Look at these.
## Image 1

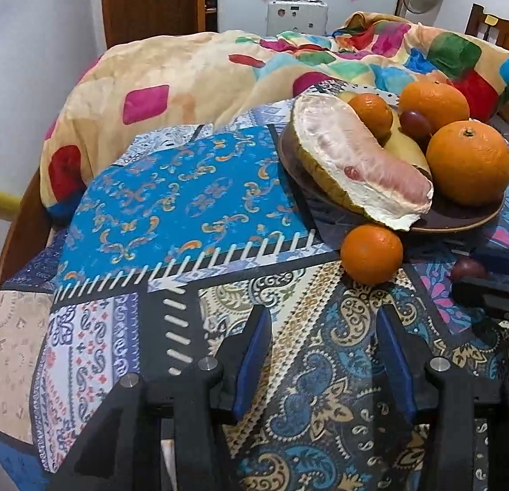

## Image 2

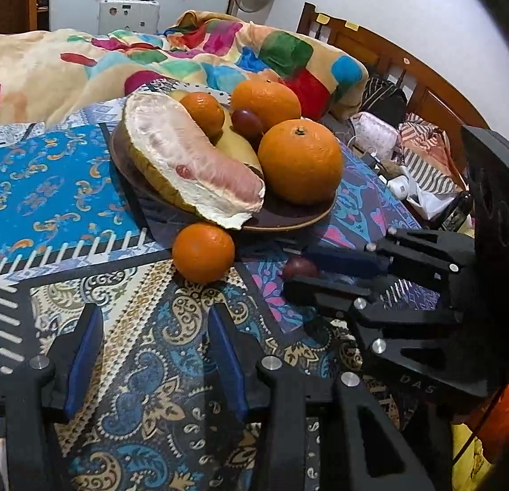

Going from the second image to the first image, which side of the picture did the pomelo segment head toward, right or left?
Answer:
Right
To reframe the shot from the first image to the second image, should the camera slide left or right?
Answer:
Right
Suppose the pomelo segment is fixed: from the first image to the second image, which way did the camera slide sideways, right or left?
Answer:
Right
